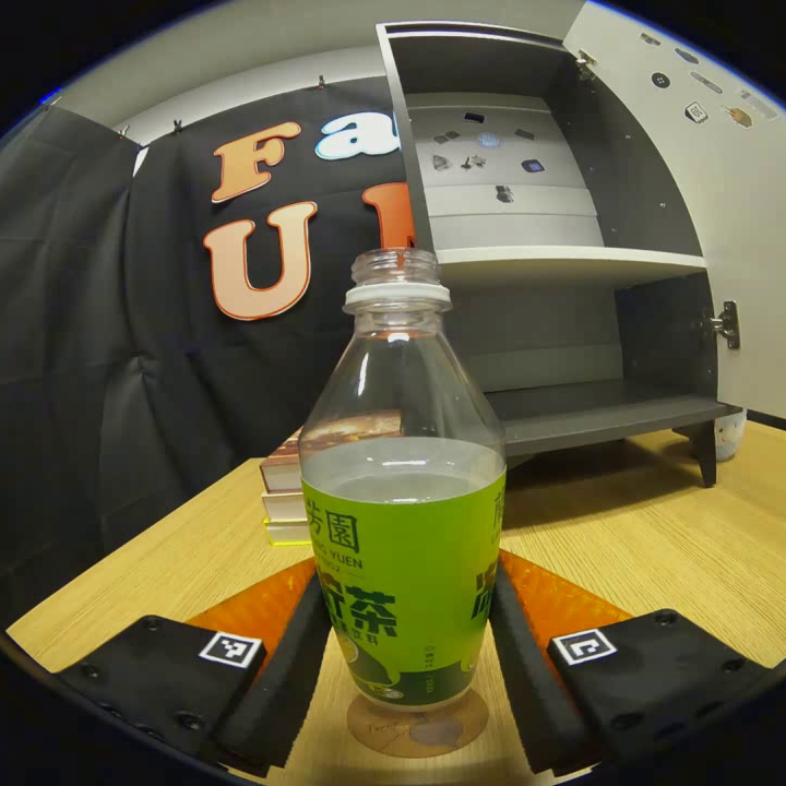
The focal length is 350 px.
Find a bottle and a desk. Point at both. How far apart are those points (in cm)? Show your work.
Bottle: pixel (402, 480), depth ≈ 8.4 cm
Desk: pixel (671, 545), depth ≈ 24.9 cm
Offset across the image ≈ 31.3 cm
Depth offset = 24.9 - 8.4 = 16.5 cm
Total distance = sqrt(offset across the image^2 + depth offset^2) = sqrt(31.3^2 + 16.5^2) = 35.4 cm
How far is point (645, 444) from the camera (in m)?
0.515
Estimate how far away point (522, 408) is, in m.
0.422
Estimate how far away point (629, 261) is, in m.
0.287
